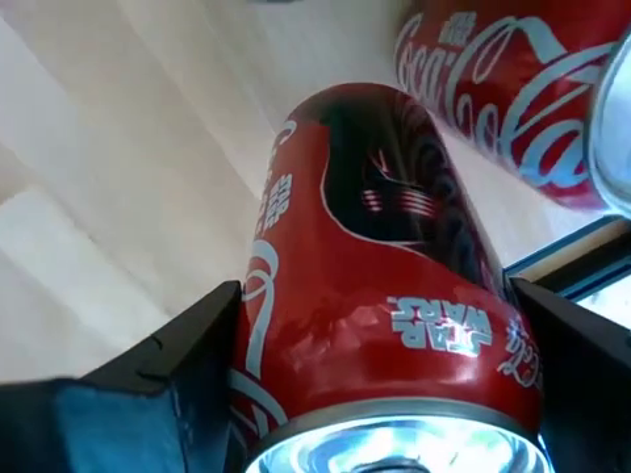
What's the depth to the surface at (x=242, y=330)?
(a) 117 mm
(b) 83 mm
(c) 59 mm
(d) 164 mm

b

Who's closer to the camera, the surface at (x=235, y=346) or the surface at (x=161, y=442)?
(a) the surface at (x=235, y=346)
(b) the surface at (x=161, y=442)

b

Depth reading at the surface at (x=463, y=162)?
(a) 232 mm
(b) 118 mm
(c) 166 mm

a

What's the depth to the surface at (x=93, y=37)?
(a) 213 mm
(b) 101 mm

a

Between the surface at (x=555, y=318) and the surface at (x=121, y=310), what's closest to the camera?
(a) the surface at (x=555, y=318)
(b) the surface at (x=121, y=310)

a

